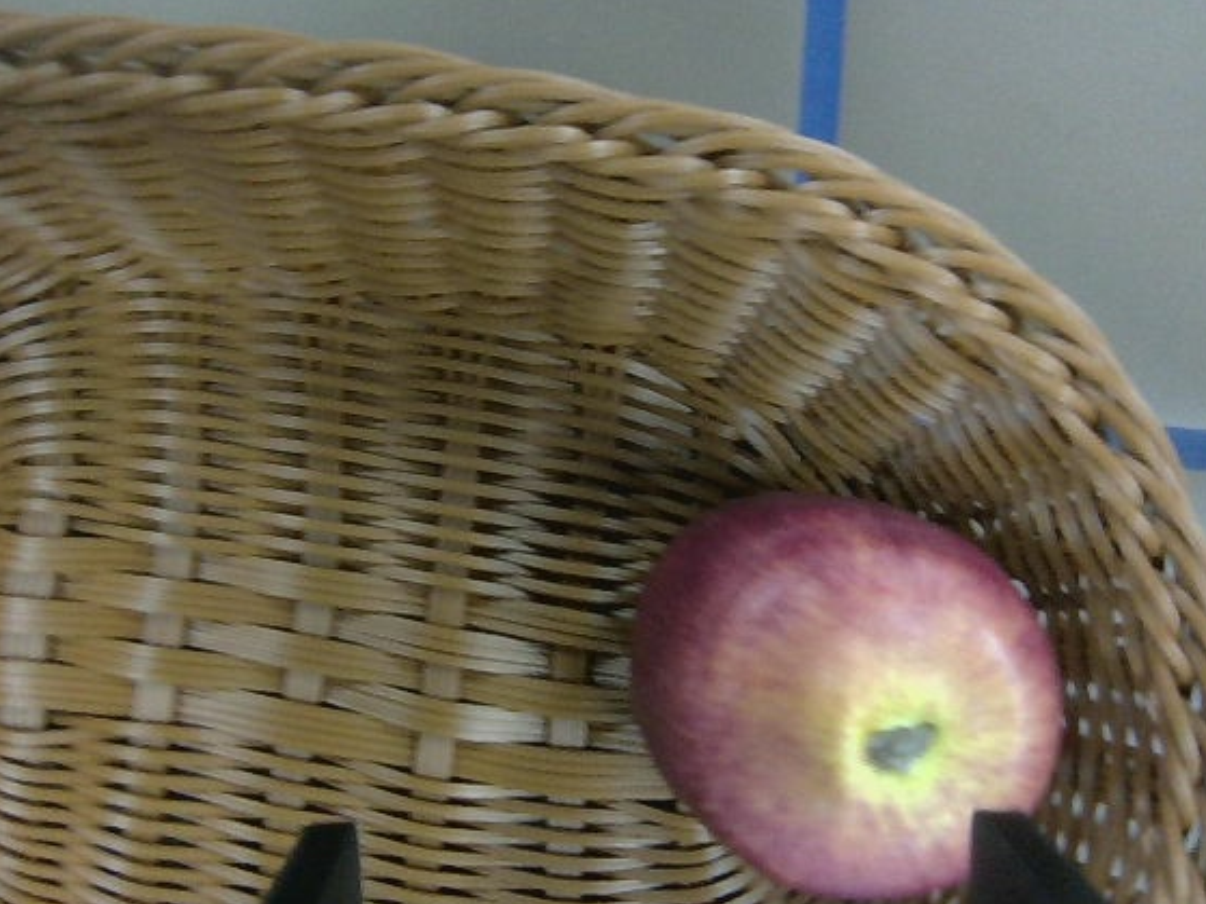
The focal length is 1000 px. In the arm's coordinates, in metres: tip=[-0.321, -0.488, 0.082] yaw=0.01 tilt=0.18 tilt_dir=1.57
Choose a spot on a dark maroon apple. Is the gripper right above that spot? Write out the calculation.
Dark maroon apple: at (851, 689)
Spot straight below the gripper: (639, 754)
Offset right in the image ≈ 0.032 m
Offset up in the image ≈ 0.024 m
Image right, in the arm's axes = (cos(yaw), sin(yaw)) = (cos(0.01), sin(0.01)) = (1.000, 0.010)
Image up, in the arm's axes = (-sin(yaw), cos(yaw)) = (-0.010, 1.000)
Move = offset right · image right + offset up · image up = 0.032 · (1.000, 0.010) + 0.024 · (-0.010, 1.000) = (0.032, 0.024) m
Target = tip + move = (-0.321, -0.488) + (0.032, 0.024) = (-0.289, -0.464) m
Length of the move = √(0.032² + 0.024²) = 0.040 m
Lined up (within 0.02 m)? 0.040 ≥ 0.02, so no
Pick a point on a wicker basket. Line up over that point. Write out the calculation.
Wicker basket: at (324, 370)
Spot straight below the gripper: (639, 754)
Offset right in the image ≈ -0.071 m
Offset up in the image ≈ 0.091 m
Image right, in the arm's axes = (cos(yaw), sin(yaw)) = (cos(0.01), sin(0.01)) = (1.000, 0.010)
Image up, in the arm's axes = (-sin(yaw), cos(yaw)) = (-0.010, 1.000)
Move = offset right · image right + offset up · image up = -0.071 · (1.000, 0.010) + 0.091 · (-0.010, 1.000) = (-0.072, 0.090) m
Target = tip + move = (-0.321, -0.488) + (-0.072, 0.090) = (-0.393, -0.398) m
Length of the move = √((-0.072)² + 0.090²) = 0.115 m
Lined up before the move (within 0.02 m)? 0.115 ≥ 0.02, so no
